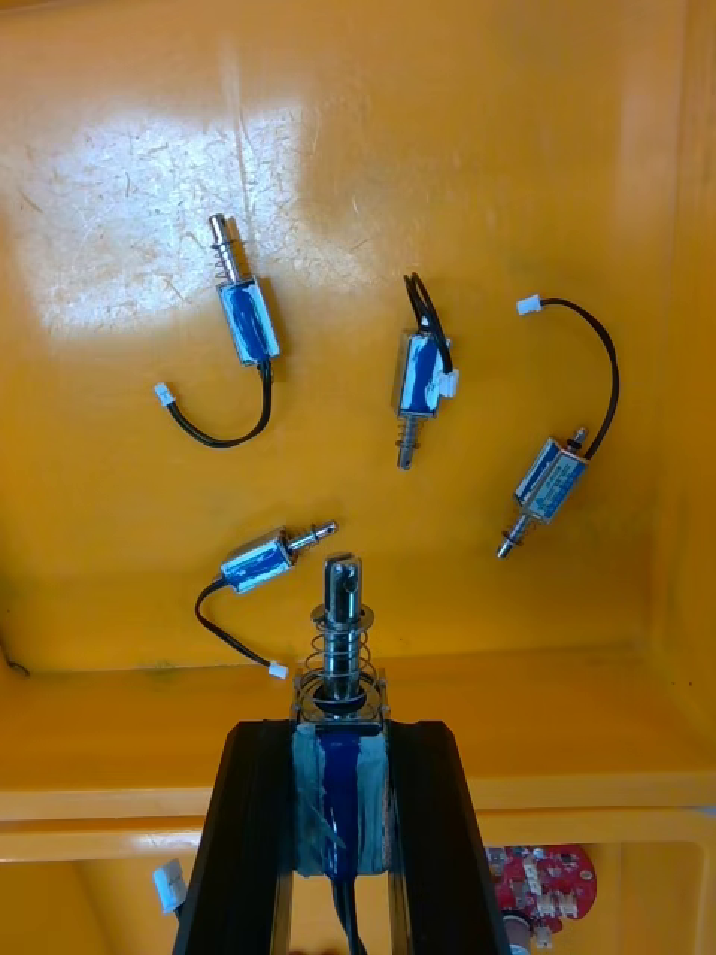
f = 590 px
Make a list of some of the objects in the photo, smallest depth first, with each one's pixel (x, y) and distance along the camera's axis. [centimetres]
1. white cable connector: [448, 382], 21.0 cm
2. white cable connector: [530, 305], 21.1 cm
3. yellow plastic bin: [433, 282], 21.5 cm
4. white cable connector: [161, 390], 23.1 cm
5. white cable connector: [278, 670], 26.8 cm
6. white cable connector: [567, 903], 29.0 cm
7. red circuit board: [549, 884], 29.1 cm
8. white cable connector: [546, 907], 29.2 cm
9. white cable connector: [543, 936], 30.3 cm

